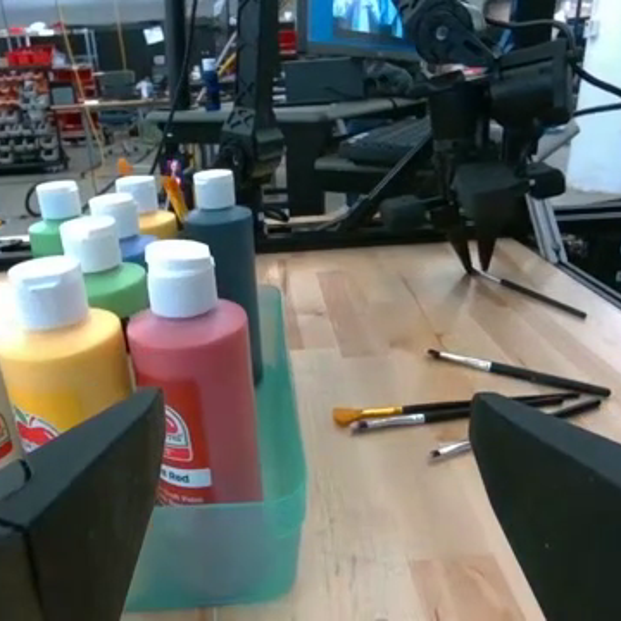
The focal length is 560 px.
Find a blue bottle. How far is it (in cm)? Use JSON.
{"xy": [219, 221], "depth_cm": 39.8}
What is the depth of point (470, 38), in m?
0.519
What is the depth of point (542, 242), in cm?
70.1
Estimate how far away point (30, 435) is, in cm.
23.8
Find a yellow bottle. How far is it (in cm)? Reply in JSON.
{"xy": [62, 345], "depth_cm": 22.8}
